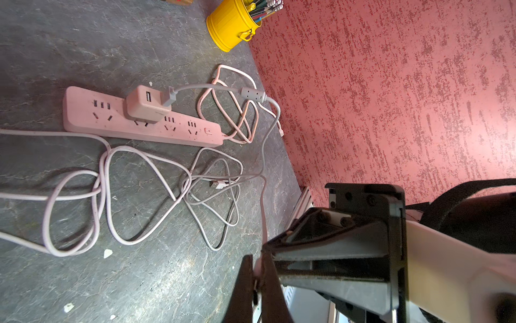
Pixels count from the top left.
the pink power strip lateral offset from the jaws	Left: 0.188 metres
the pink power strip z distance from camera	0.207 metres
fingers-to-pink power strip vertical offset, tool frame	Up: 0.042 metres
